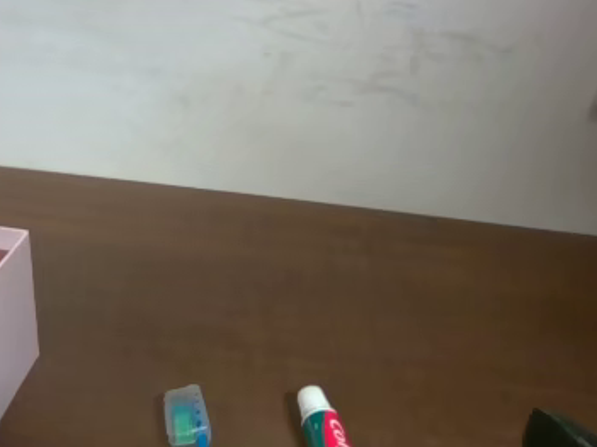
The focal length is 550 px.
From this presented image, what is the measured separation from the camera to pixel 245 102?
0.581 meters

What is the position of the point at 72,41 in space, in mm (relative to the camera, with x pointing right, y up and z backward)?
(-229, 185, -539)

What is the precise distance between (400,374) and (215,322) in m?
0.137

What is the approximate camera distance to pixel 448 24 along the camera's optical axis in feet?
1.834

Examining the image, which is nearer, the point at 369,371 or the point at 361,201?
the point at 369,371

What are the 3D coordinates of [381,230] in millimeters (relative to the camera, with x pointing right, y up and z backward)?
(85, -8, -601)

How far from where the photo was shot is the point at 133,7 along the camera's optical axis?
1.733 ft

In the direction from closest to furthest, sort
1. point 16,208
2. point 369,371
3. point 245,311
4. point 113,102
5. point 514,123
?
1. point 369,371
2. point 245,311
3. point 16,208
4. point 113,102
5. point 514,123

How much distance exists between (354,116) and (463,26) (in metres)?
0.129

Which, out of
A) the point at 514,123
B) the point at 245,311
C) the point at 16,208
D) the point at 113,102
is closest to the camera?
the point at 245,311

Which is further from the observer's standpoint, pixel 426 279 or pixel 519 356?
pixel 426 279

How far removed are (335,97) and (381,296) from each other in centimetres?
21.9

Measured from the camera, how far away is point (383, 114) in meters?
0.597

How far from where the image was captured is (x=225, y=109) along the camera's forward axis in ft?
1.914

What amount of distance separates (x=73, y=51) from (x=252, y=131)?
0.202 metres

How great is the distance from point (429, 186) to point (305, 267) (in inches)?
8.20

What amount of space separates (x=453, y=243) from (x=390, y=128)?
137 mm

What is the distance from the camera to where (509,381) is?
40.8 centimetres

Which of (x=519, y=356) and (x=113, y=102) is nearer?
(x=519, y=356)

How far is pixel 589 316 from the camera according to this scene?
1.678 feet

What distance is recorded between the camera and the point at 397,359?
0.408m

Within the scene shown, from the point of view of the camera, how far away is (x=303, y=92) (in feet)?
1.904

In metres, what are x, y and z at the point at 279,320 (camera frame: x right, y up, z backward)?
(-0.015, -0.075, -0.425)
